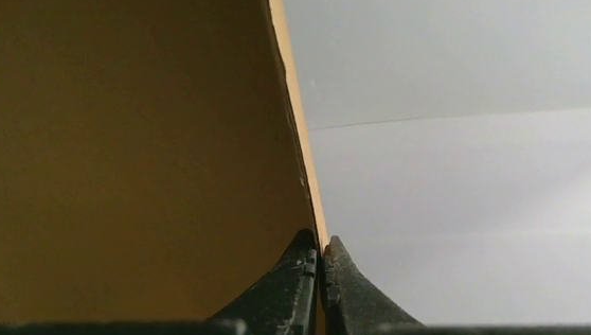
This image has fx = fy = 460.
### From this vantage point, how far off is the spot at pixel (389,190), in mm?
That's 856 millimetres.

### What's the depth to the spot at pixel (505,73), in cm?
Somewhere near 74.9 centimetres.

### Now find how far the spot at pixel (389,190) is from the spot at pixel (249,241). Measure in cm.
Roughly 72.5 centimetres in a straight line.

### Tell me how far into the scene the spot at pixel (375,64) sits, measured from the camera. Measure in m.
It's 0.729 metres away.

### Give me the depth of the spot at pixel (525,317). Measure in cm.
I'd say 72.5 centimetres.

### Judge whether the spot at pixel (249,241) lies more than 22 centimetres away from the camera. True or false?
false

